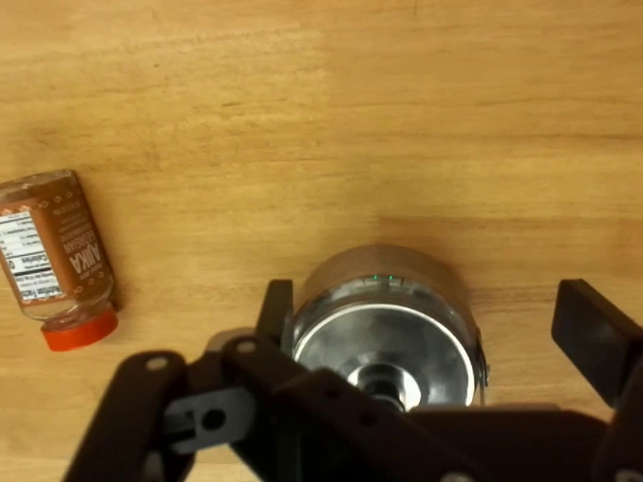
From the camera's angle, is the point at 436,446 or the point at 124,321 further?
the point at 124,321

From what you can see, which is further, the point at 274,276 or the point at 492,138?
the point at 274,276

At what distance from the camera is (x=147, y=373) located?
10.2 cm

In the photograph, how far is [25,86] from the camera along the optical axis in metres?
0.306

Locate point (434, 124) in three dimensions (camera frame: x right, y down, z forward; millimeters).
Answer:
(65, -67, 282)

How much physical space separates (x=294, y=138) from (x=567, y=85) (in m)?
0.156

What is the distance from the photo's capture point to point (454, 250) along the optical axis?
1.004 feet

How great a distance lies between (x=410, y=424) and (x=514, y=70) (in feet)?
0.793

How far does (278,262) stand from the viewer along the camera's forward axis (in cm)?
32.4

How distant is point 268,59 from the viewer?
0.282 meters

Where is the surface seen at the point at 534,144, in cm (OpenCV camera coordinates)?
(12.3, -5.5, 27.9)

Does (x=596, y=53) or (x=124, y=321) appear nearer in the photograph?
(x=596, y=53)

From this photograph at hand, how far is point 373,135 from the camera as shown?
289 millimetres

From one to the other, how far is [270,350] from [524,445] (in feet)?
0.184

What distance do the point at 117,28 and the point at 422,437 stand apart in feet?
0.959

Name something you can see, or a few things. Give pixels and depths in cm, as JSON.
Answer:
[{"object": "lid", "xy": [372, 345], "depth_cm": 23.6}, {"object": "red cap", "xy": [80, 331], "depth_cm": 31.3}]

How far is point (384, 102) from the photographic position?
0.282 metres

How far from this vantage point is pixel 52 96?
305 millimetres
